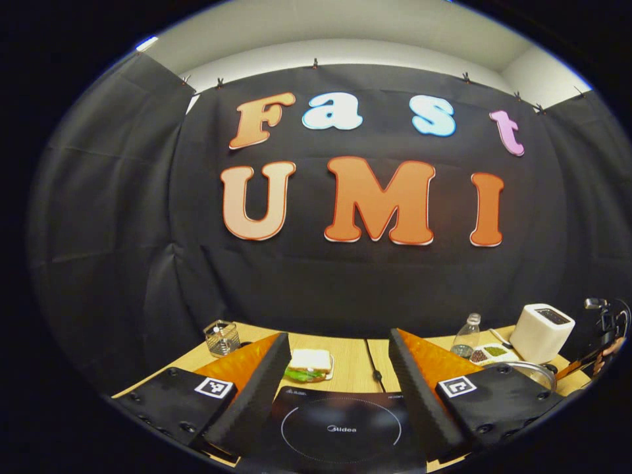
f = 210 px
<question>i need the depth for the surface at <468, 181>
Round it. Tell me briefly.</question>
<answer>The surface at <468, 181> appears at a camera distance of 53 cm.</answer>
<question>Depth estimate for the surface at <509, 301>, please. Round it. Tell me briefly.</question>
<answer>The surface at <509, 301> lies at roughly 49 cm from the camera.</answer>
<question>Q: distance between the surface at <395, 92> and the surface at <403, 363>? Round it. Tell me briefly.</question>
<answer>The distance from the surface at <395, 92> to the surface at <403, 363> is 87 cm.</answer>
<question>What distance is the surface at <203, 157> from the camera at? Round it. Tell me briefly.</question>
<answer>Along the camera's viewing axis, the surface at <203, 157> is 76 cm out.</answer>
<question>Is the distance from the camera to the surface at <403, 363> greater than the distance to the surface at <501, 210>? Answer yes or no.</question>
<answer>No.</answer>
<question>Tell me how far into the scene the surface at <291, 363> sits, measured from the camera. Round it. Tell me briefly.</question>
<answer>The surface at <291, 363> lies at roughly 44 cm from the camera.</answer>
